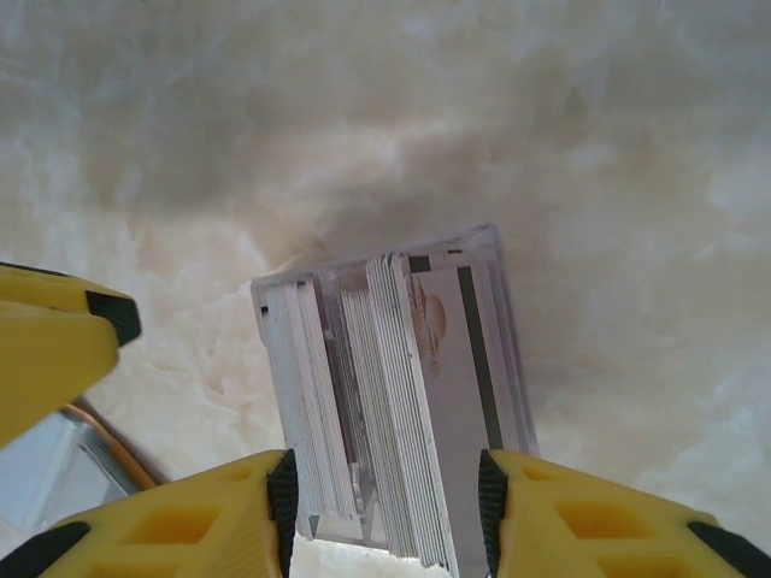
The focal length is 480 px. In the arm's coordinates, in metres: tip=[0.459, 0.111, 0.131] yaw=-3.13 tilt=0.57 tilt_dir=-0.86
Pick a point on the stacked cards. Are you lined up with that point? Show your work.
Stacked cards: at (422, 397)
Where the gripper would land: (434, 427)
Error right in the image: about -0.003 m
Error up in the image: about 0.008 m
Image right, in the arm's axes = (cos(yaw), sin(yaw)) = (cos(-3.13), sin(-3.13)) = (-1.000, -0.012)
Image up, in the arm's axes = (-sin(yaw), cos(yaw)) = (0.012, -1.000)
Move = error right * image right + error up * image up = -0.003 * (-1.000, -0.012) + 0.008 * (0.012, -1.000) = (0.003, -0.008) m
Target = tip + move = (0.459, 0.111) + (0.003, -0.008) = (0.462, 0.103) m
Length of the move = sqrt(0.003^2 + (-0.008)^2) = 0.009 m
Lined up (within 0.02 m)? 0.009 < 0.02, so yes
